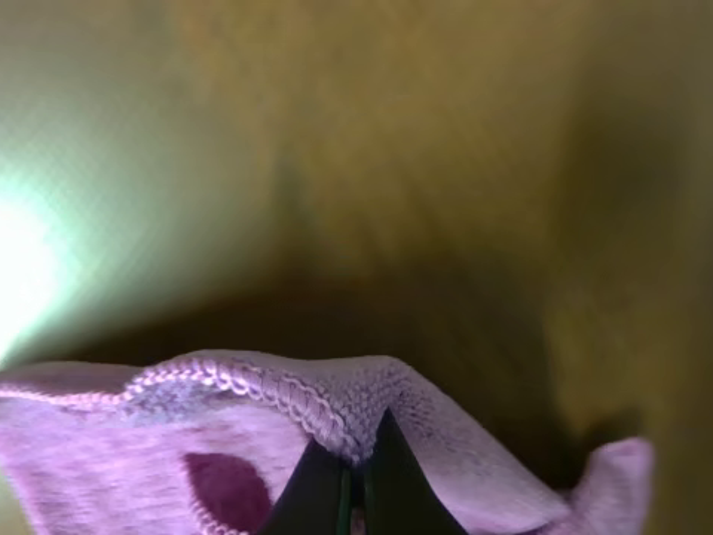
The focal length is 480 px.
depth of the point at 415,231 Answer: It's about 21.5 centimetres away.
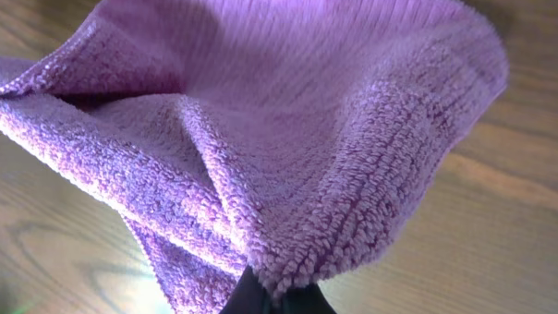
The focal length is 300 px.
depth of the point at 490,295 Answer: It's about 22.6 centimetres away.
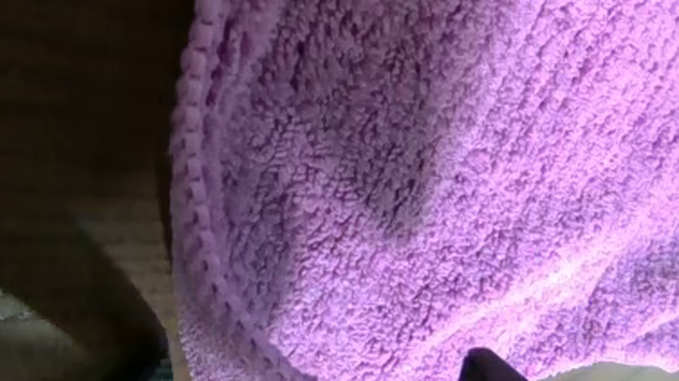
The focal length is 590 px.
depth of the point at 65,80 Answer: It's about 6.6 centimetres away.
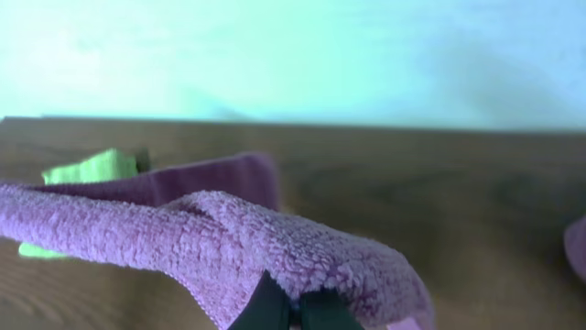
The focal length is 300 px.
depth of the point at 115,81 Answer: It's about 55.0 centimetres away.
